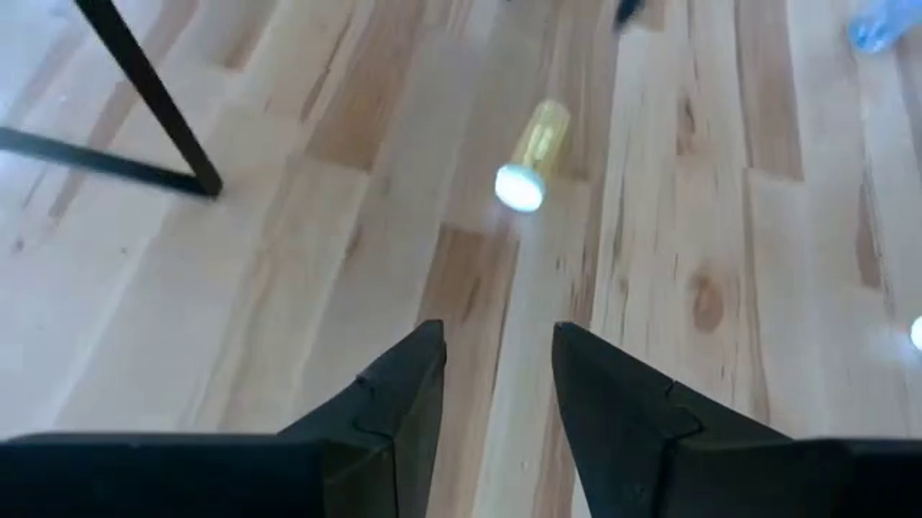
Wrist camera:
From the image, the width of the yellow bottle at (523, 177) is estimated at 25 millimeters.
